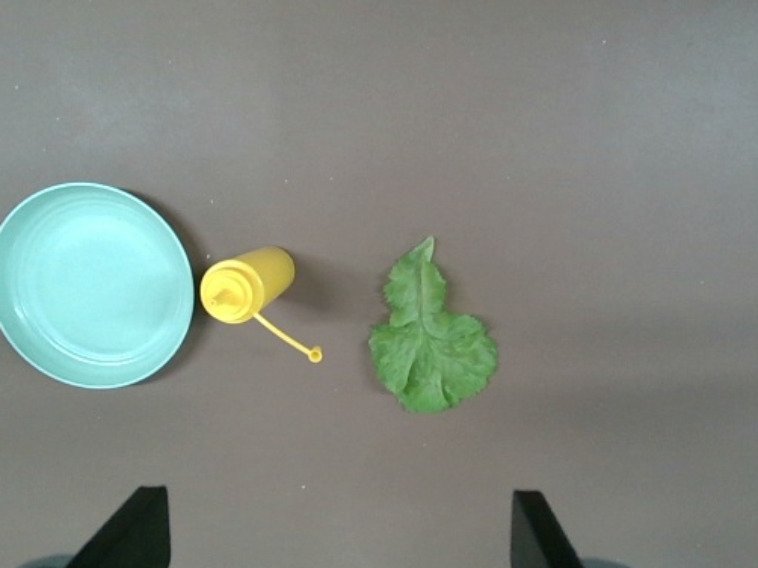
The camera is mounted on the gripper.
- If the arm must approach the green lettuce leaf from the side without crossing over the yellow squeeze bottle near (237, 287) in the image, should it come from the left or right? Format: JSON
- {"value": "right"}
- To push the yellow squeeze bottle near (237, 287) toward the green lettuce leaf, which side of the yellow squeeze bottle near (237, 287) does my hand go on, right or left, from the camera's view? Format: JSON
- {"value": "left"}
